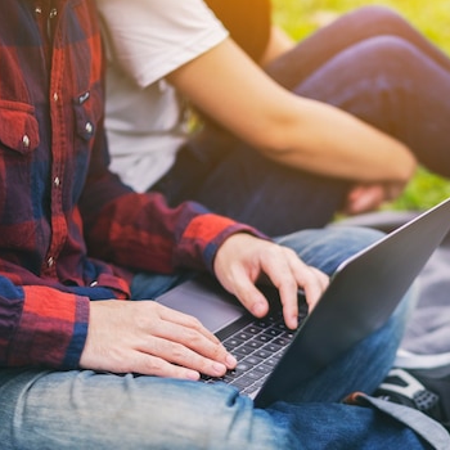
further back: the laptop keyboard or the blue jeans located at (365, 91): The blue jeans.
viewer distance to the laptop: 1.26 metres.
